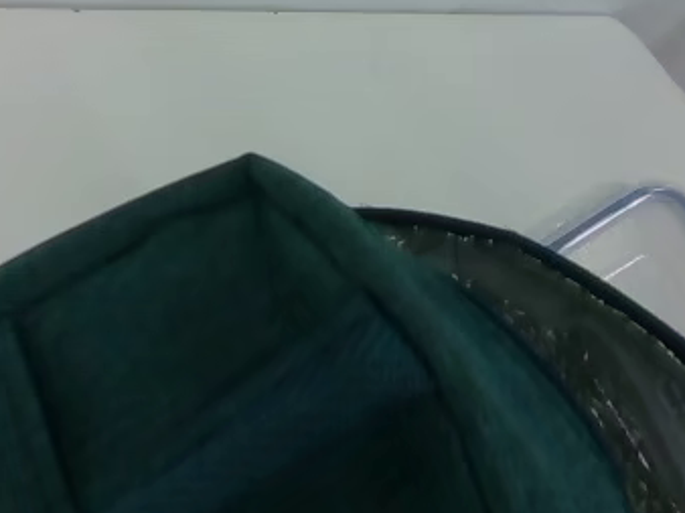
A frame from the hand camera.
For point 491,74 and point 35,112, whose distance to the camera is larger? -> Ranking point 491,74 and point 35,112 by depth, the farther comes out as point 491,74.
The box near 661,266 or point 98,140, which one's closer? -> Between point 98,140 and the box near 661,266, the one closer to the camera is point 98,140.
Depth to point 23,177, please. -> Point 23,177 lies at roughly 18 in from the camera.
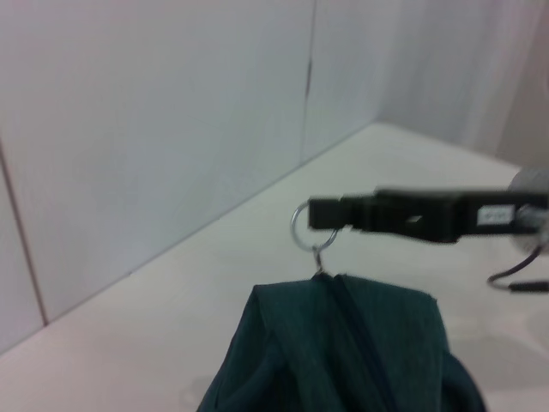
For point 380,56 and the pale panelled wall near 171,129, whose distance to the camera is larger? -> Ranking point 380,56 and the pale panelled wall near 171,129 by depth, the farther comes out as point 380,56.
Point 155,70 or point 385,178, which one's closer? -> Between point 385,178 and point 155,70, the one closer to the camera is point 155,70.
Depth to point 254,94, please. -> Point 254,94 lies at roughly 23 in from the camera.
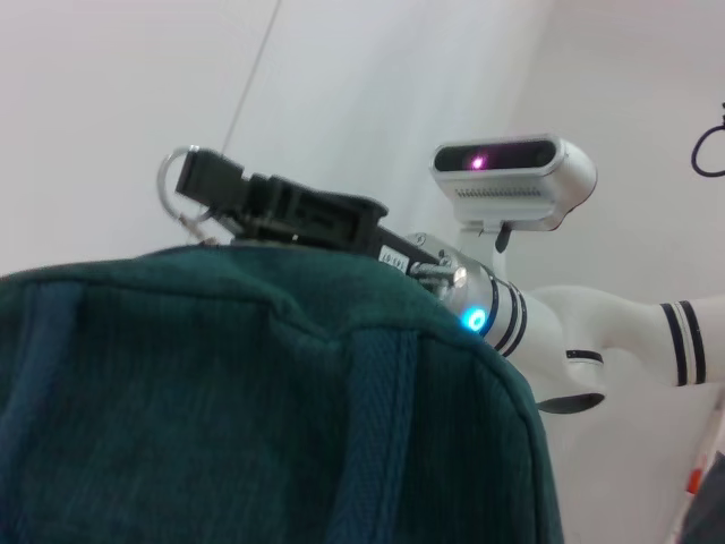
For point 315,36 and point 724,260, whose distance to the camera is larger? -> Ranking point 315,36 and point 724,260 by depth, the farther comes out as point 724,260.
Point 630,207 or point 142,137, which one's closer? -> Between point 142,137 and point 630,207, the one closer to the camera is point 142,137.
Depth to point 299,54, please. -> Point 299,54 lies at roughly 31 in from the camera.
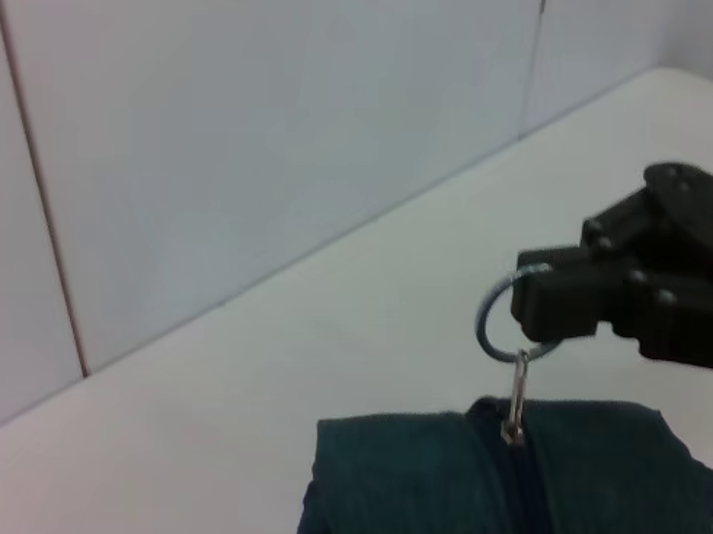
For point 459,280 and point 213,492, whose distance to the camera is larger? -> Ranking point 459,280 and point 213,492 by depth, the farther comes out as point 459,280.
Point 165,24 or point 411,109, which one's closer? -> Between point 411,109 and point 165,24, the one closer to the camera is point 165,24.
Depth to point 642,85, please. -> Point 642,85 lies at roughly 31 in from the camera.
